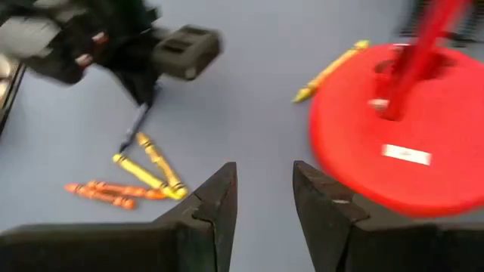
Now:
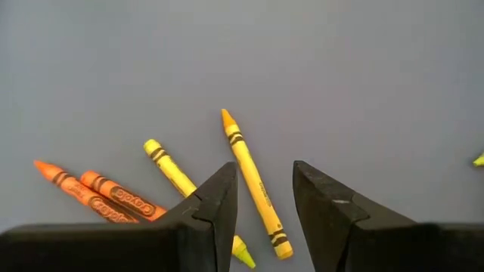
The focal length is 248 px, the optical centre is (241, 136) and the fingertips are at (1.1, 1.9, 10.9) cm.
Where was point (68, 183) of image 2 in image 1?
[81, 191]
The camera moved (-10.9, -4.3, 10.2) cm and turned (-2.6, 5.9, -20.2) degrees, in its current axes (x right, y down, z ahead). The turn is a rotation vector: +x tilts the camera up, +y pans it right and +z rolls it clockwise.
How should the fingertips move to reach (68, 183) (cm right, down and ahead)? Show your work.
In image 1: (81, 191)
Lens distortion: small
With the camera's turn undone = (81, 191) rotated by (2.6, -5.9, 20.2) degrees = (35, 116)
Disparity in y = 116 - 183 = -67 px
Pixels from centre = 116 - 136 = -20 px
Depth = (focal length · move down - pixels from centre · move ahead) / disparity = (248 · (-4.3) - (-20) · 10.2) / (-67) = (-1066.4 - (-204)) / (-67) = -862.4 / (-67) = 12.9 cm
Right of the camera = (x - centre x) · depth / focal length = (68 - 241) · 12.9 / 248 = -9.0 cm
Down from the camera = (y - centre y) · depth / focal length = (183 - 136) · 12.9 / 248 = 2.4 cm
Offset = (right, down, depth) - fingertips = (-9.0, 2.4, 12.9) - (1.1, 1.9, 10.9) = (-10.1, 0.5, 2.0) cm
Would the fingertips close on that exact spot? no
